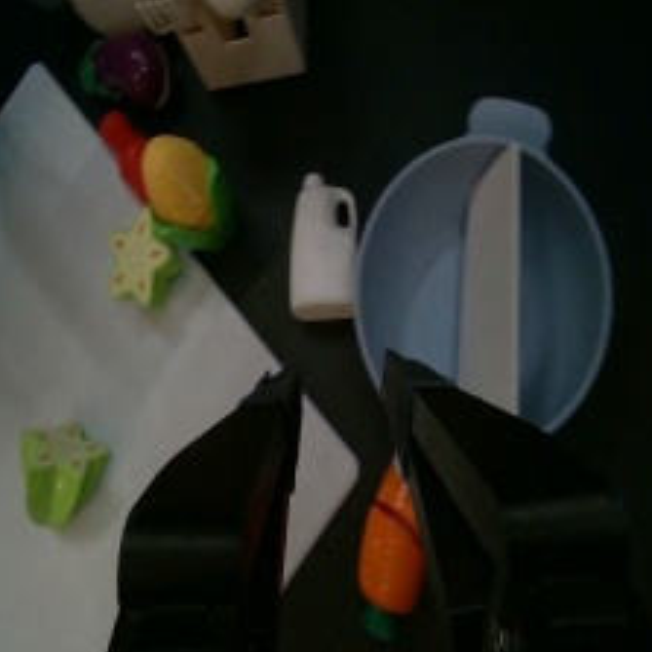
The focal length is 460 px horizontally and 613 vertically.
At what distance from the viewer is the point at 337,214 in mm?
293

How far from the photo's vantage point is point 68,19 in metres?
0.387

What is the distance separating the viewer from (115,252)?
11.71 inches

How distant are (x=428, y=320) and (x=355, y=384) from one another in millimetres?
53

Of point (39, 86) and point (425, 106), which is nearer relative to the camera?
point (425, 106)

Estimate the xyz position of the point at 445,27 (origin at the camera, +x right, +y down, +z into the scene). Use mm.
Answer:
(83, -156, 318)

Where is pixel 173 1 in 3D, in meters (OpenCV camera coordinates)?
(-0.092, -0.147, 0.273)

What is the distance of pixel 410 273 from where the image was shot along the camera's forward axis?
275 mm

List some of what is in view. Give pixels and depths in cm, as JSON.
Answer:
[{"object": "small white bottle", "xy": [323, 247], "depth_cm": 27.8}]

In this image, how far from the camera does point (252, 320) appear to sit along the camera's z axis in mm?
308

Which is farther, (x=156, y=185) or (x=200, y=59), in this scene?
(x=200, y=59)

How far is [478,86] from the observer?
0.305m

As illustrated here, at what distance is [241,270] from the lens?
31.6 cm

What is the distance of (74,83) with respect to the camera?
37.2 centimetres

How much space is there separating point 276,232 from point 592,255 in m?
0.190

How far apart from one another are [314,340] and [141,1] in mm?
187

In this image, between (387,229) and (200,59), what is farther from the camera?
(200,59)

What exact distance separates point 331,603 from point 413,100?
24.7 cm
